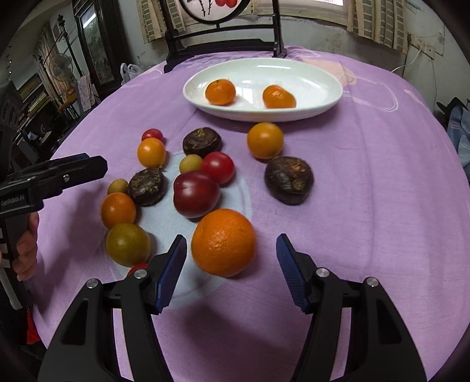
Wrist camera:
Based on the image, is the orange at (224,238) less than 0.02 meters across? Answer: no
Taking the small fruit at (150,151) as the reference point, is the orange at (224,238) to the right or to the left in the picture? Answer: right
Is the orange at (224,238) a place that the red tomato at (217,164) reaches by moving closer to the camera or farther from the camera? Answer: closer
In camera-relative terms, what left/right, up/down and forward/back movement carries the small fruit at (150,151) to the position of the red tomato at (217,164)? Report lengths in meters. Answer: 0.076 meters right, 0.020 meters down, 0.023 meters back
To drag the orange at (224,238) across to the red tomato at (217,164), does it go up or down in the image? Answer: up
